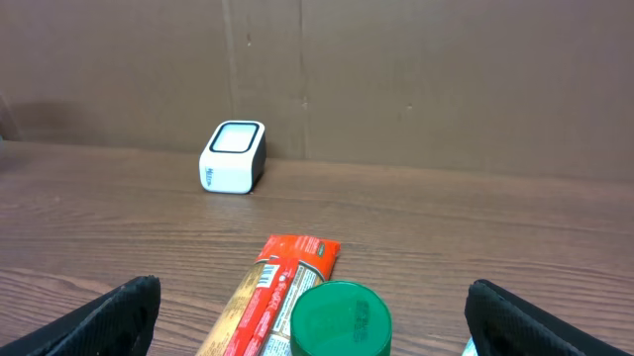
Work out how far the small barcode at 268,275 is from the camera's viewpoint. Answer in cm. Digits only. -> 29.5
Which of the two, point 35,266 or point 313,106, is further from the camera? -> point 313,106
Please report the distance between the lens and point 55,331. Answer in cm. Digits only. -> 6.2
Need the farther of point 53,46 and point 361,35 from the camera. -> point 53,46
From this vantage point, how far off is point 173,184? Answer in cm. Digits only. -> 56.3
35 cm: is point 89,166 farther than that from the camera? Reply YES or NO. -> YES
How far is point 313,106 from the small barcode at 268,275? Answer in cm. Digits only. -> 38.1
